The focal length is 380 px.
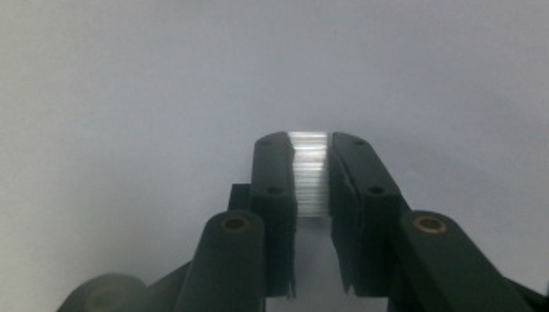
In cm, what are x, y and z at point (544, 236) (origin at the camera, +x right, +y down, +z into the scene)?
(7.8, 2.3, 10.9)

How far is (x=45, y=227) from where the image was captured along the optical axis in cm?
12.3

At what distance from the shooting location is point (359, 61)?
12.5 centimetres

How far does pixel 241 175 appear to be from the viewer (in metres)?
0.12

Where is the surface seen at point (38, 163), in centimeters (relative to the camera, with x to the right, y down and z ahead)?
(-8.0, 0.3, 12.8)

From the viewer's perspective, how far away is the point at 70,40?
136 millimetres

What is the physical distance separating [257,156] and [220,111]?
0.04 meters

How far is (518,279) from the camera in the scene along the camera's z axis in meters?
0.11

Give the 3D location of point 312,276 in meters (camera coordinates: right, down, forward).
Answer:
(0.011, 0.036, 0.114)

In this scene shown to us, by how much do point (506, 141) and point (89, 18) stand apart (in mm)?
150

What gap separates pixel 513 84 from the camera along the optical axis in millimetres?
119

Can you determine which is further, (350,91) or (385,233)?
(350,91)

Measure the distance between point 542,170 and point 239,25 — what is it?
0.11 metres

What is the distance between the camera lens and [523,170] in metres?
0.11

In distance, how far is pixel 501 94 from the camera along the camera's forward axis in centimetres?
11.9

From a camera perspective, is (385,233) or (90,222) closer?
(385,233)

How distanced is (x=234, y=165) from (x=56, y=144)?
0.06 meters

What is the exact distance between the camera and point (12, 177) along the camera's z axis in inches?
5.02

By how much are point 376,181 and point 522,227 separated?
0.215 feet

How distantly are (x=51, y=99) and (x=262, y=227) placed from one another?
106 millimetres

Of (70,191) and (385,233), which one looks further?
(70,191)
